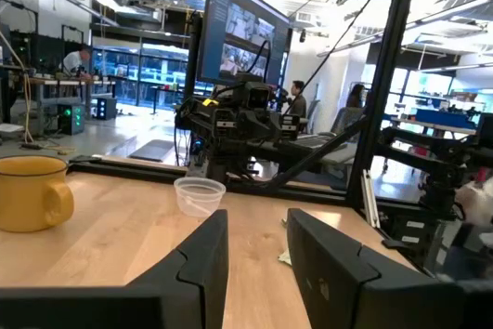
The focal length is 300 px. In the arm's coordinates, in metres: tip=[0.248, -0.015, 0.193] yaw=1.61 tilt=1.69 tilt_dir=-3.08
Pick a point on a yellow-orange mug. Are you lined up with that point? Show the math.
Yellow-orange mug: pixel (21, 190)
Spot straight below the gripper: below the picture
Error right in the picture: about -0.295 m
Error up in the picture: about 0.308 m
Picture right, in the arm's axes = (cos(yaw), sin(yaw)) = (cos(1.61), sin(1.61)) = (-0.039, 0.999)
Picture up, in the arm's axes = (-sin(yaw), cos(yaw)) = (-0.999, -0.039)
Move = error right * picture right + error up * picture up = -0.295 * (-0.039, 0.999) + 0.308 * (-0.999, -0.039) = (-0.296, -0.307) m
Target = tip + move = (0.248, -0.015) + (-0.296, -0.307) = (-0.048, -0.322) m
Length of the move = sqrt((-0.296)^2 + (-0.307)^2) = 0.426 m
Lined up (within 0.02 m)? 0.426 >= 0.02, so no
